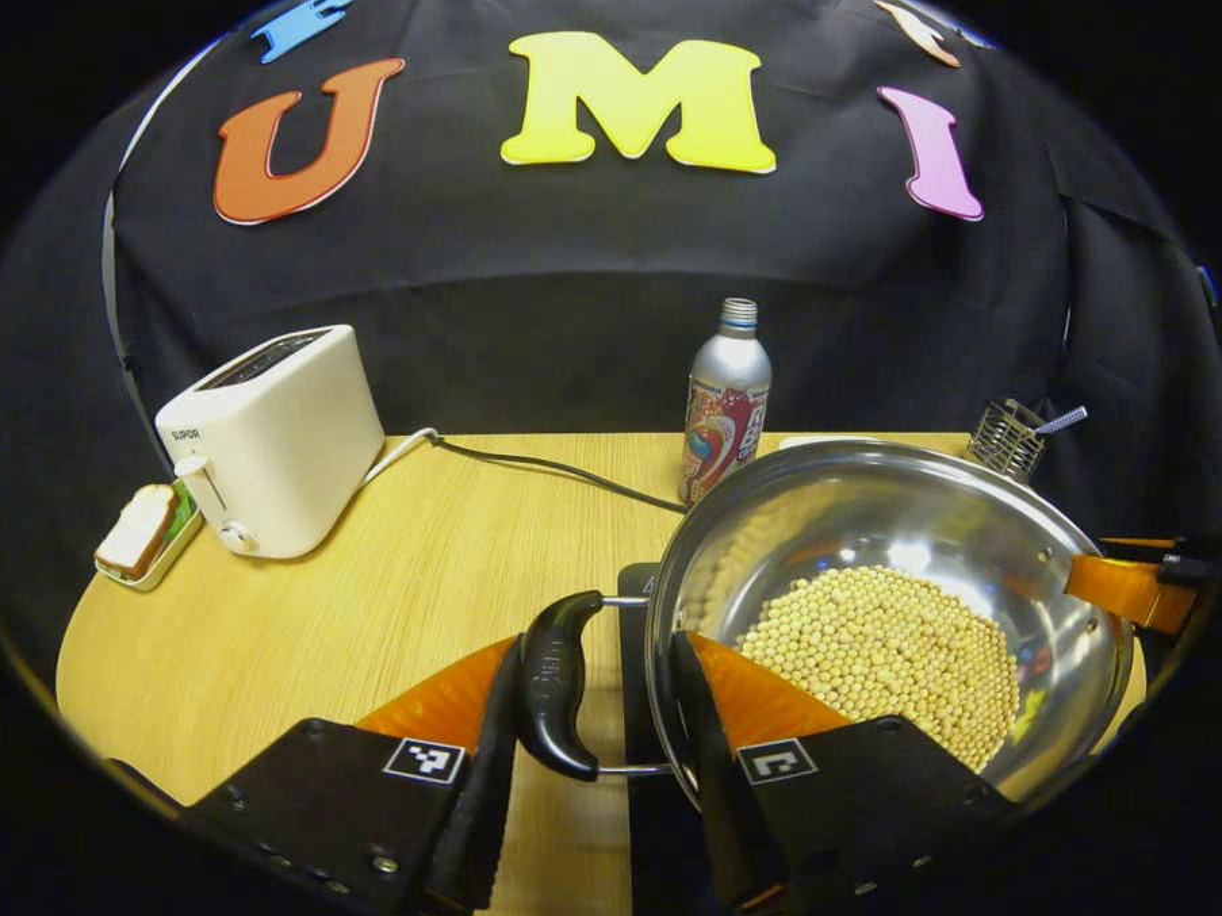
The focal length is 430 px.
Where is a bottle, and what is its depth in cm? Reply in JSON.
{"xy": [734, 370], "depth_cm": 28.1}
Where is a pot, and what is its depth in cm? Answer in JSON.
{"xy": [842, 502], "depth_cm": 21.7}
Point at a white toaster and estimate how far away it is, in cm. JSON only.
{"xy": [271, 430], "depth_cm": 23.8}
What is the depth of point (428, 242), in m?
0.43
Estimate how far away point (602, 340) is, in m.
0.51
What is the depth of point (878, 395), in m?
0.57
